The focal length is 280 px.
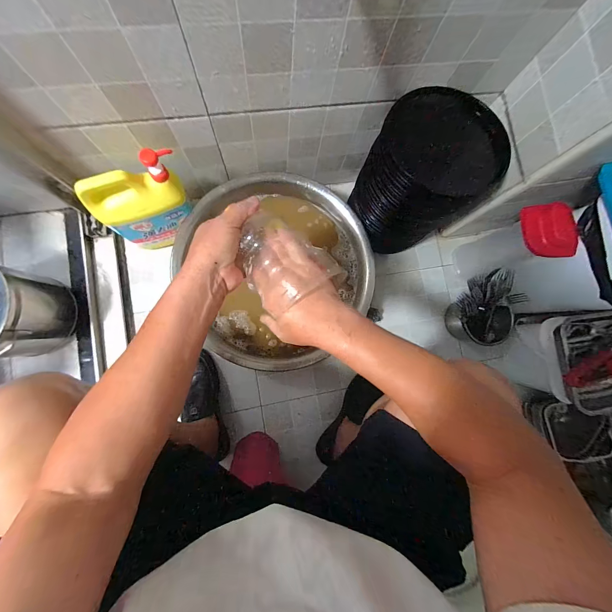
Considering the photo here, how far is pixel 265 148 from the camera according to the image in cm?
62.0

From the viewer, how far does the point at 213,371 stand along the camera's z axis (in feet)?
2.37

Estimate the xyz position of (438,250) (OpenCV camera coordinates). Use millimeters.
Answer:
(404, -168, 842)

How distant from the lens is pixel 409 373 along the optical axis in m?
0.30

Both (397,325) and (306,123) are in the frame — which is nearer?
(306,123)

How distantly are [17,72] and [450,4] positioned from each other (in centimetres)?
61.1

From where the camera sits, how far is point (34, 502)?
232 millimetres

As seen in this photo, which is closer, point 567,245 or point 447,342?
point 567,245

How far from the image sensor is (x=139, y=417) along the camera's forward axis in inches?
10.78

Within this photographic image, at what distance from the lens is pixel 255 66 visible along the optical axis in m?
0.43

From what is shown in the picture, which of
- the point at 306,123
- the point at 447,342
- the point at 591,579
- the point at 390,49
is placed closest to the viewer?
the point at 591,579

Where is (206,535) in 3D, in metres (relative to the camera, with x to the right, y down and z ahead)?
(-0.109, 0.252, 0.303)

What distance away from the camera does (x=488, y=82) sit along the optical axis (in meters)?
0.54

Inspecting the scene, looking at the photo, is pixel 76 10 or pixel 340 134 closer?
pixel 76 10

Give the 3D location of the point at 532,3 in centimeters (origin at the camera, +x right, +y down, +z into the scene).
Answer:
(33.0, -44.1, 40.3)

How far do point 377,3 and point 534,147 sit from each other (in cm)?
38.6

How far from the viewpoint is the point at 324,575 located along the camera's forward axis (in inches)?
8.79

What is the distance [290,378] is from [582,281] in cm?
70.7

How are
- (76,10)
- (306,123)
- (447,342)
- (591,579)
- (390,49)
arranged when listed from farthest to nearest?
1. (447,342)
2. (306,123)
3. (390,49)
4. (76,10)
5. (591,579)

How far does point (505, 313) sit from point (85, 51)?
96.2cm

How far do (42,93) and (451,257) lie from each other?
96.3 centimetres

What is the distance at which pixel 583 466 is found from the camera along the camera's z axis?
0.72m

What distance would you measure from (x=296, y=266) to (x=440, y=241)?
0.65 meters
